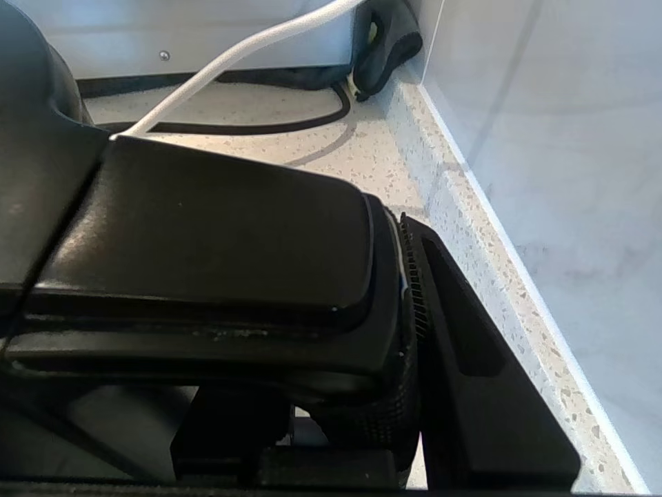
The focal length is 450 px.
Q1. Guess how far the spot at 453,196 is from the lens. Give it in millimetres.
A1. ~287 millimetres

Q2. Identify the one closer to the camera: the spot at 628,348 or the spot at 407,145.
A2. the spot at 628,348

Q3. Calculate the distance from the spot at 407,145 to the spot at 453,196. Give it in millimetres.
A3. ~72 millimetres

